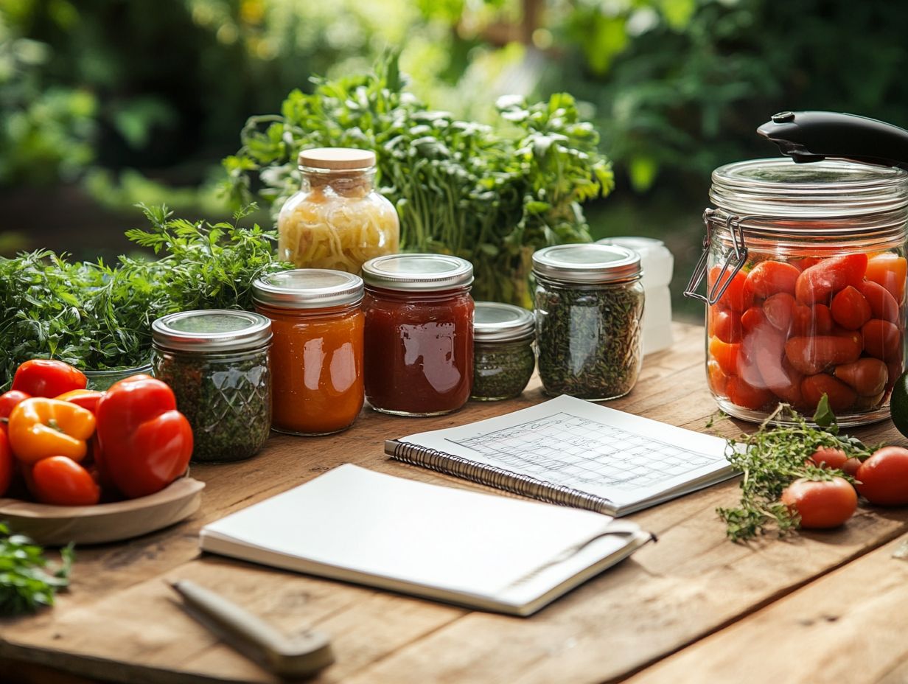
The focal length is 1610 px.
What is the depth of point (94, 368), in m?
1.132
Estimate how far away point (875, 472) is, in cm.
102.9
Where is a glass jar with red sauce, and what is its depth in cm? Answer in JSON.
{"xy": [314, 349], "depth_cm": 111.4}
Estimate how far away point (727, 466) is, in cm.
107.3
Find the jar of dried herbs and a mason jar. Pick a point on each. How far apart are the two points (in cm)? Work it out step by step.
Jar of dried herbs: at (587, 319), depth ≈ 118.9 cm
Mason jar: at (418, 332), depth ≈ 115.6 cm
Difference in the image plane ≈ 12.4 cm
Depth difference = 118.9 − 115.6 = 3.3 cm
Distance = √(difference in the image plane² + depth difference²) = √(12.4² + 3.3²) = 12.8 cm
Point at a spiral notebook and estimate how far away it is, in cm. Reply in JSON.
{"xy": [573, 456], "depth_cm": 109.4}
